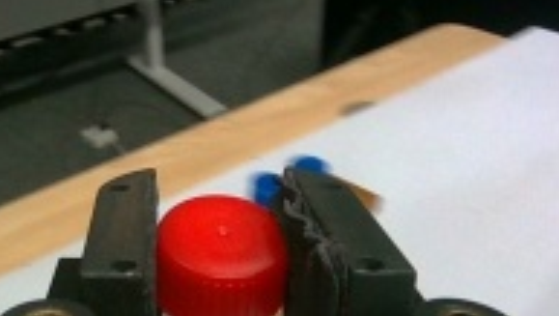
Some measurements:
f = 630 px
**Question:** Out of the surface at <377, 192> and the surface at <30, 91>, which one is the farther away?
A. the surface at <377, 192>
B. the surface at <30, 91>
**Answer:** B.

**Question:** depth from camera for the surface at <88, 282>
A. 10.9 cm
B. 4.4 cm
C. 7.0 cm
**Answer:** C.

**Question:** How far back from the lens is the surface at <163, 129>?
A. 440.1 cm
B. 172.9 cm
C. 702.3 cm
D. 275.9 cm
**Answer:** B.

